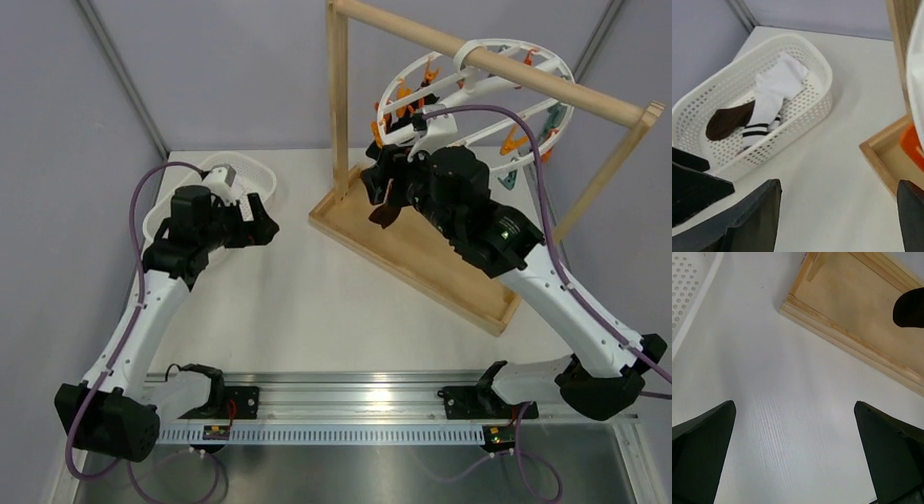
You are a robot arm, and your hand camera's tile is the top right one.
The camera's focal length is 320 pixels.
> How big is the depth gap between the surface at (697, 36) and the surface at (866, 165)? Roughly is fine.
26 cm
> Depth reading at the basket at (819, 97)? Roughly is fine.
61 cm
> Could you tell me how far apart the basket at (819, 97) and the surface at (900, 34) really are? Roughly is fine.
25 cm
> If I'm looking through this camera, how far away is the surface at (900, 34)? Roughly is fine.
37 cm
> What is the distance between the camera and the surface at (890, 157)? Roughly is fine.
57 cm
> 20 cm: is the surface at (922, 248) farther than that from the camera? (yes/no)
no
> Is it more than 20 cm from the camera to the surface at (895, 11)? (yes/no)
yes
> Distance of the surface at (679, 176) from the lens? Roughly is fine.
34 cm
